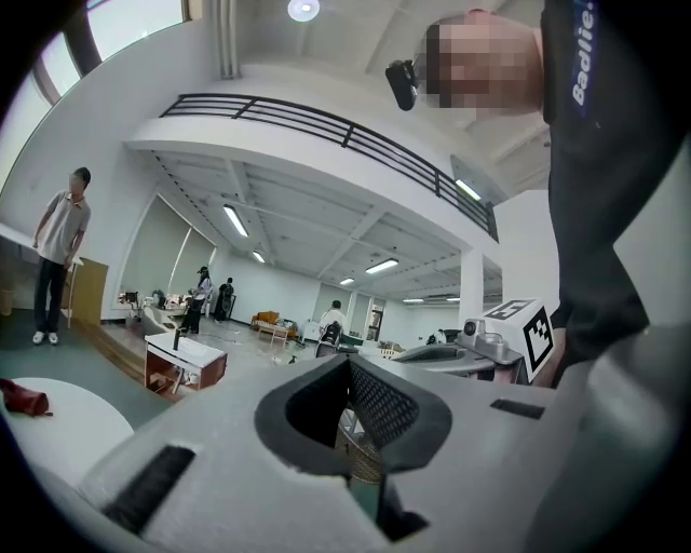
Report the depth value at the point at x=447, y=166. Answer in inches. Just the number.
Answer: 99.4
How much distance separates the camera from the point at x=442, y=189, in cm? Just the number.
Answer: 218.2
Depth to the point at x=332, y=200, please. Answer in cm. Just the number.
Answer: 221.8
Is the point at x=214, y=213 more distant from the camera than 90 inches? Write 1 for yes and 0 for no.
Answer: 1
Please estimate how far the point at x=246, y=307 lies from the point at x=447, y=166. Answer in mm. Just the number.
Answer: 6698
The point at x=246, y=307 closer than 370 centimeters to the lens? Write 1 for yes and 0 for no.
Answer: 0
